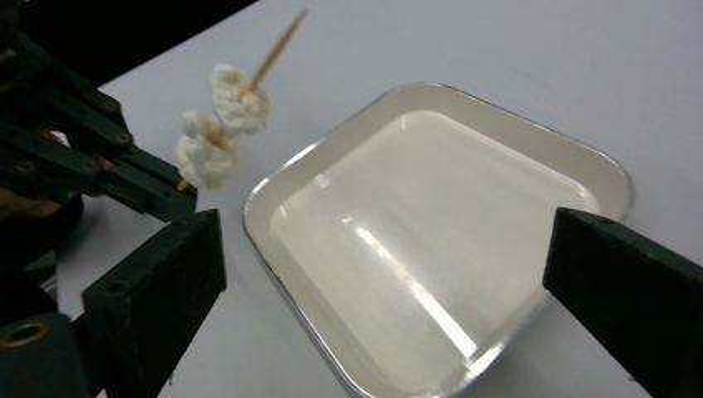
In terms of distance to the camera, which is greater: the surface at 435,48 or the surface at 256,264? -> the surface at 435,48
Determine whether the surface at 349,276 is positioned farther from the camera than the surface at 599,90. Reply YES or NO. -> NO
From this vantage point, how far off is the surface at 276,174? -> 0.217 metres
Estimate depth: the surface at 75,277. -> 0.236 metres
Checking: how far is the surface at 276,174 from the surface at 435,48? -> 0.171 metres
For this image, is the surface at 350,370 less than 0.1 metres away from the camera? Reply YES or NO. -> NO
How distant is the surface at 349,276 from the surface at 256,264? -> 0.057 metres
